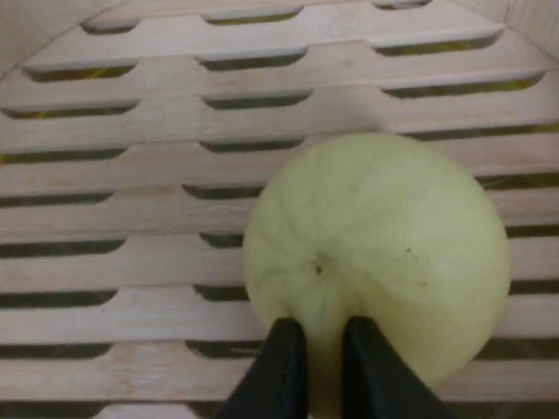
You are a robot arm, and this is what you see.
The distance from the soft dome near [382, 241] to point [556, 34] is 90 millimeters.
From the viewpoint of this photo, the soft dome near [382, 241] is 106 millimeters away.
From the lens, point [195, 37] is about 180 millimeters away.
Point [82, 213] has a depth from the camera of 164 millimeters.
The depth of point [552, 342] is 133 millimeters.
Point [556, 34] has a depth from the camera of 153 millimeters.
